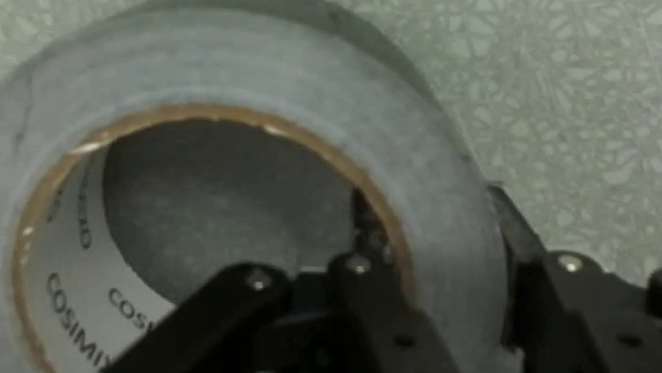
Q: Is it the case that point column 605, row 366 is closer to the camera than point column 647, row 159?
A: yep
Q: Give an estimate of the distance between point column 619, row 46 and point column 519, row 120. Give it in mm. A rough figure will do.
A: 30
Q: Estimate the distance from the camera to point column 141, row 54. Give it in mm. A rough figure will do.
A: 121
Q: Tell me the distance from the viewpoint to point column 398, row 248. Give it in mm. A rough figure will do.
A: 133
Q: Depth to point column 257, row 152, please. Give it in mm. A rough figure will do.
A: 191
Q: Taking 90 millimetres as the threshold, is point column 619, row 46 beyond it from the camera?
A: yep
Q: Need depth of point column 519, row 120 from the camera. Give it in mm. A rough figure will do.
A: 185
